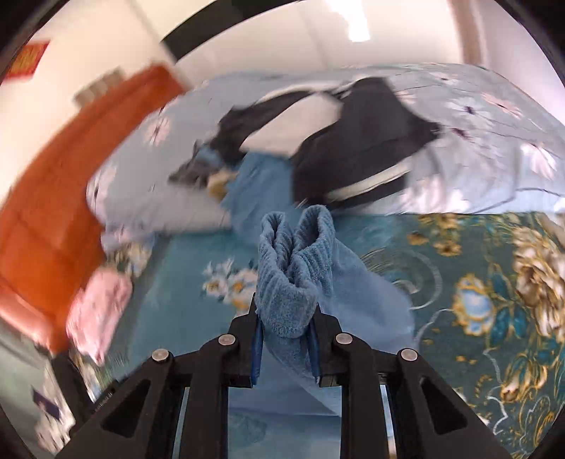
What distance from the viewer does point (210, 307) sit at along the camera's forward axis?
39.1 cm

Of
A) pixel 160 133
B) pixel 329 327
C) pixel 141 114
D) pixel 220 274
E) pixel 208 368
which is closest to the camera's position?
pixel 208 368

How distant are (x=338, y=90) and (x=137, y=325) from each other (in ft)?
2.30

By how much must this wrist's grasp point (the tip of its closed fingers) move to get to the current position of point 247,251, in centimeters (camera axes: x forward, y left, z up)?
(30.2, 7.1, 1.9)

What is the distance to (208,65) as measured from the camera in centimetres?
116.5

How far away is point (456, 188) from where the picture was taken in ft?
0.84

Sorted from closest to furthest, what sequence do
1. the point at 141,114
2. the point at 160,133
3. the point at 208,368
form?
the point at 208,368 < the point at 160,133 < the point at 141,114

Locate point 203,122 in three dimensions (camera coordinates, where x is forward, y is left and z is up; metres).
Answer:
(0.778, 0.335, 0.513)

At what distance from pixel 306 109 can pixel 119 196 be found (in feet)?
2.15

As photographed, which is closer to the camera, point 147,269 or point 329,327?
point 329,327

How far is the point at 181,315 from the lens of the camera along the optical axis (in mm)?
406

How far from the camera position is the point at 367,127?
26.9cm

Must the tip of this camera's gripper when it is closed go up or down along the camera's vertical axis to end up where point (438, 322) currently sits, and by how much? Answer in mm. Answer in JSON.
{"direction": "down", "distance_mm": 67}

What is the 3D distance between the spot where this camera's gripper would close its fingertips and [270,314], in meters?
0.04

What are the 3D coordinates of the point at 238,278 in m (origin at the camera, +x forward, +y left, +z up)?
(0.402, 0.082, -0.067)

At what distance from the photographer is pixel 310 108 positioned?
31.7 cm

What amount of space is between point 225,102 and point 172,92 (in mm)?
596

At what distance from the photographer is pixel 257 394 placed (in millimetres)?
250

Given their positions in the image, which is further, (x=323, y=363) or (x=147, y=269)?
(x=147, y=269)

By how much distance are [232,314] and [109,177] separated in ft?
2.39

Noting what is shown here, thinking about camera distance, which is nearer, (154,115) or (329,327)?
(329,327)

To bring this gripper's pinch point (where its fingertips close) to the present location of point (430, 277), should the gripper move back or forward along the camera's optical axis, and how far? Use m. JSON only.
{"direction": "forward", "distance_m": 0.123}

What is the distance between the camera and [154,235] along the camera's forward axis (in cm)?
63.0

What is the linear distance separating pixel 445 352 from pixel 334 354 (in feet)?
0.78

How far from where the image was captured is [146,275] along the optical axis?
54.5 cm

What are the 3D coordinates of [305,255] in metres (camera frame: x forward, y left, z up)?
(0.112, -0.012, -0.006)

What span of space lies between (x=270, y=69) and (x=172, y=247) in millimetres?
1404
